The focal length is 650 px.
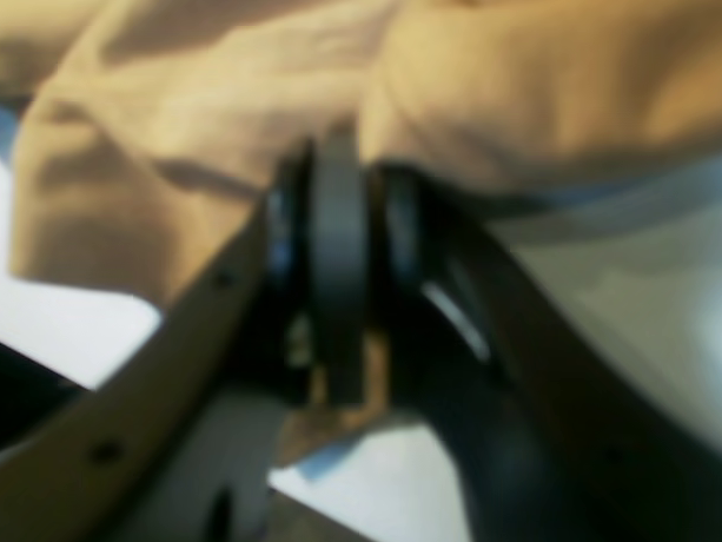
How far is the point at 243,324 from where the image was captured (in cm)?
7.8

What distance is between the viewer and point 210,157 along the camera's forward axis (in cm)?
13.3

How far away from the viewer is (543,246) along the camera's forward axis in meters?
0.12

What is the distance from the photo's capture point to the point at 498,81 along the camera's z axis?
9.4 centimetres

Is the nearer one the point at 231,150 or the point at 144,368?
the point at 144,368

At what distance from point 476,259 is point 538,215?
4.0 centimetres

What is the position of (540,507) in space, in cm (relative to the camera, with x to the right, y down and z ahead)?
(1.7, 2.3, 6.4)

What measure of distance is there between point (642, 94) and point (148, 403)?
78 millimetres

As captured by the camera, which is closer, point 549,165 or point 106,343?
point 549,165

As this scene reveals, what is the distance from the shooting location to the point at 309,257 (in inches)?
3.73

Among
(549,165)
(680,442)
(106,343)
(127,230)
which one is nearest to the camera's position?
(680,442)

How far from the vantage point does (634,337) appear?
12.0 centimetres

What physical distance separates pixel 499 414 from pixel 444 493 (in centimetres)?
8.6

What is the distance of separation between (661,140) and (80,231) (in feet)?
0.42

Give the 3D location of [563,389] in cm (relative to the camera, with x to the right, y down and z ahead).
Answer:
(2.1, 1.2, 6.6)

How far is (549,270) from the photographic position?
0.12 m

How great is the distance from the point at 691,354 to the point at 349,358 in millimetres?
63

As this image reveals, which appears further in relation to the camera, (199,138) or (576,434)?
(199,138)

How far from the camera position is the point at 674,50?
0.09 meters

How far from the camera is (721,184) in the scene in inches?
4.15

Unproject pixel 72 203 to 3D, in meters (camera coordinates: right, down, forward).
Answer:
(-0.068, -0.016, 0.152)

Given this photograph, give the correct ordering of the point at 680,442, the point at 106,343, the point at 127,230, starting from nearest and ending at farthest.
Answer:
the point at 680,442, the point at 127,230, the point at 106,343

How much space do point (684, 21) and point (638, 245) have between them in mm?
41
